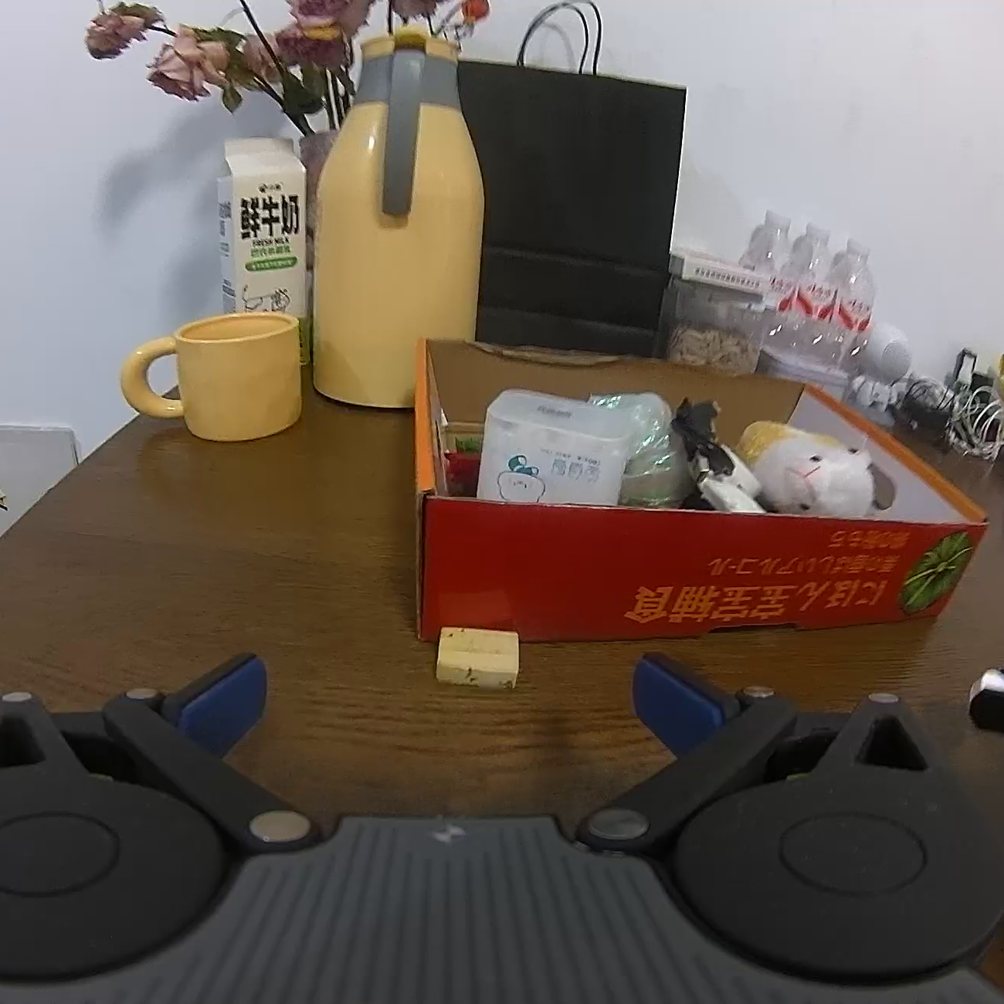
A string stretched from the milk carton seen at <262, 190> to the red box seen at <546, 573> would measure 443 millimetres.
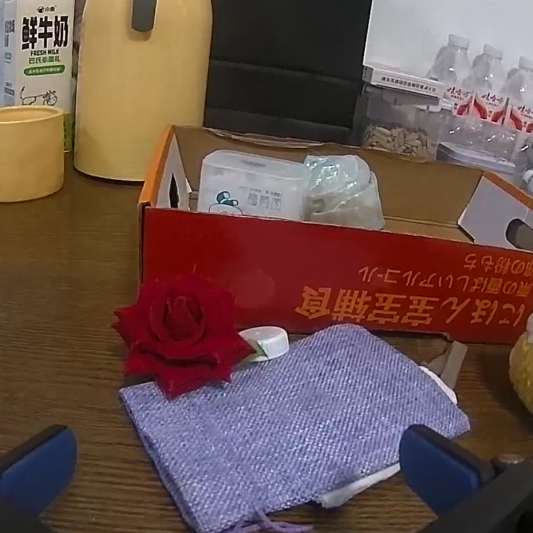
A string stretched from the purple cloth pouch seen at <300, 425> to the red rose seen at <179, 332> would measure 64 millimetres.
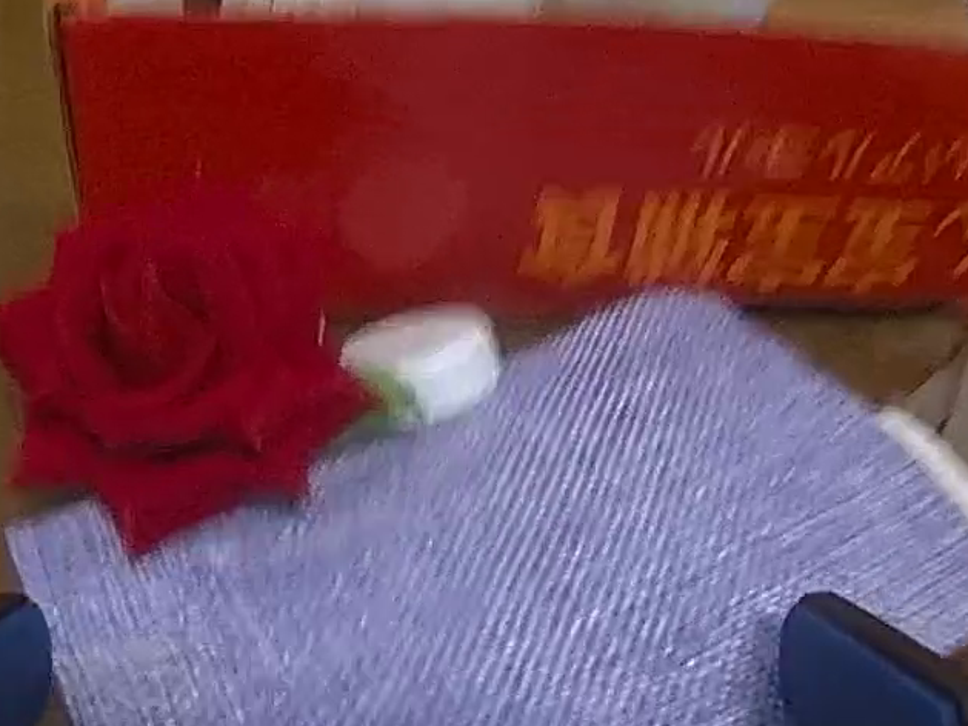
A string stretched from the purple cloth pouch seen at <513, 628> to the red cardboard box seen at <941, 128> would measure 131 millimetres.
